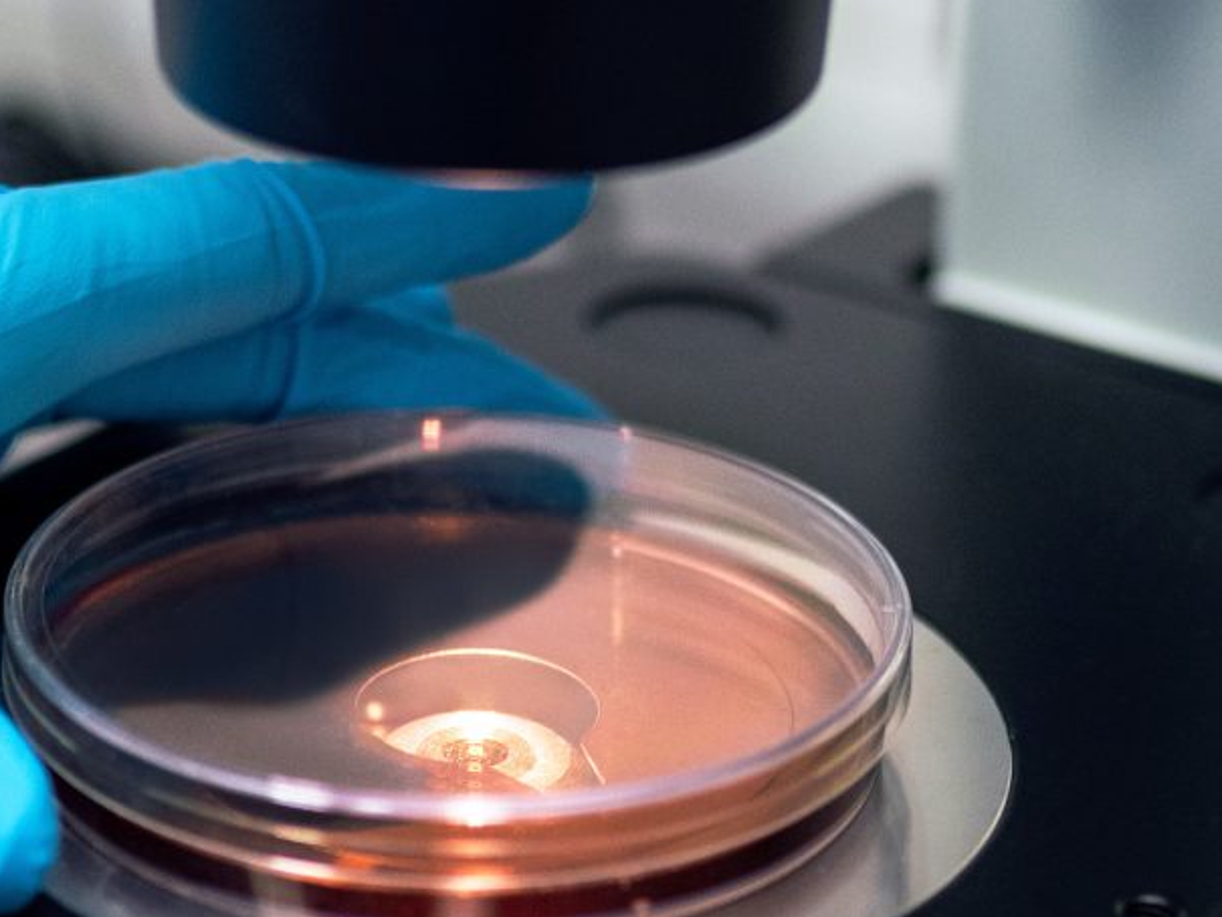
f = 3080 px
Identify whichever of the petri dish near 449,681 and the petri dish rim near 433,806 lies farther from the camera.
petri dish
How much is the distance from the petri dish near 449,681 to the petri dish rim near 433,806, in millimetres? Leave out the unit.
46
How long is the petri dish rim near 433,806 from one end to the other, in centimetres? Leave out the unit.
8.7
